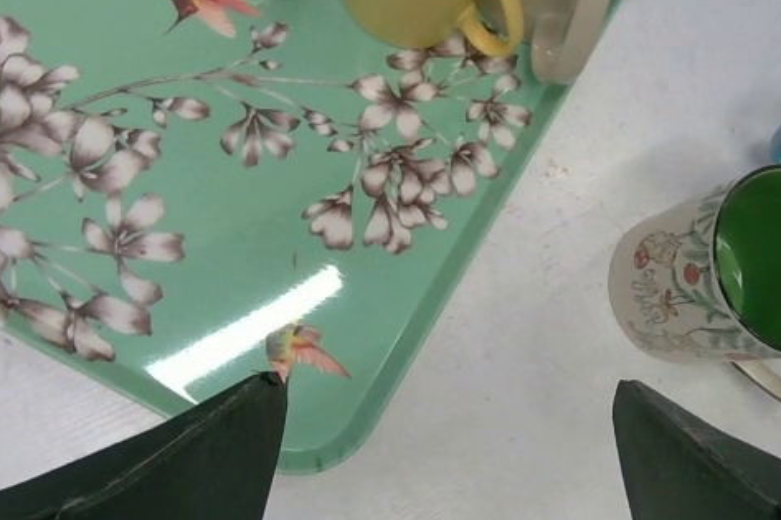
> From this vantage point, how far off is the tray near (190,207)? Roughly is fine. Answer in a sentence.
I'd estimate 35 cm.
> Which way should I jog the tool to line it up with the tray near (190,207), left or right? Tell me briefly.
Left, no doubt.
> Where's the mug near (752,273) relative to the claw, left or right? Answer in a sentence.
It's right for the mug near (752,273).
> What's the remaining forward stroke to the mug near (752,273)? Roughly is fine. Answer in a sentence.
That'd be 21 cm.
